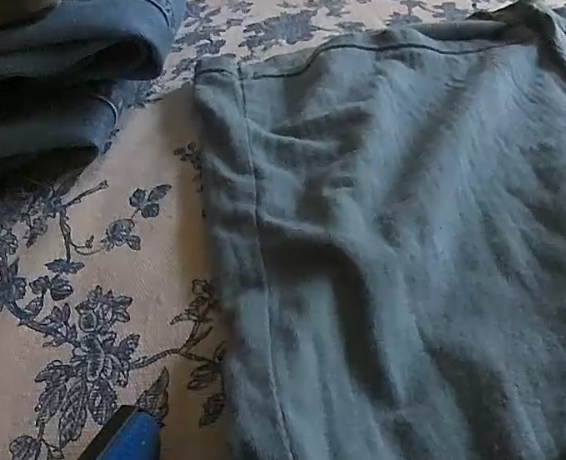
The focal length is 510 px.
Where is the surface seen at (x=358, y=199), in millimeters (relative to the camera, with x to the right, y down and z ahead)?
(22, -9, 151)

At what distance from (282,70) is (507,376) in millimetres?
180

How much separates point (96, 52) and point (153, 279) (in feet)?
0.29

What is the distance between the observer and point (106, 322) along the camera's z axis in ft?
0.45

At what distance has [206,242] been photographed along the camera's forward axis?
0.16m

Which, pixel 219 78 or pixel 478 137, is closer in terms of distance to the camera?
pixel 478 137

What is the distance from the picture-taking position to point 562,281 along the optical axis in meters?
0.12

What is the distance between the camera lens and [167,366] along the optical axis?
0.409 feet

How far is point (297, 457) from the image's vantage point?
9.1 centimetres

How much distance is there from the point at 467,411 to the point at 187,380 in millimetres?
66

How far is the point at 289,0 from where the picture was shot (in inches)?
13.32

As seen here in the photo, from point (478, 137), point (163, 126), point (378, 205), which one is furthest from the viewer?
point (163, 126)

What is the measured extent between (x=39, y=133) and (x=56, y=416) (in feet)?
0.36

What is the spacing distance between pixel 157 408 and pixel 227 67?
0.577ft

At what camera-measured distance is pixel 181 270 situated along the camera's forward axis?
0.15m

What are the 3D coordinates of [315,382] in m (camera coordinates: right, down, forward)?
(0.006, 0.032, 0.106)

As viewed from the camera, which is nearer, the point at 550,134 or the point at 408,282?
the point at 408,282

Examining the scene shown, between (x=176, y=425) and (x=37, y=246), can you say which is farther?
(x=37, y=246)

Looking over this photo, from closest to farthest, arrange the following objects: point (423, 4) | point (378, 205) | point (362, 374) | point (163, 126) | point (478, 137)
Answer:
point (362, 374), point (378, 205), point (478, 137), point (163, 126), point (423, 4)

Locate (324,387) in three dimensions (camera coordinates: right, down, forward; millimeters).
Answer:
(8, 33, 106)

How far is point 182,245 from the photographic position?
0.519 feet

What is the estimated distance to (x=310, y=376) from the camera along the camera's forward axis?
0.11 metres
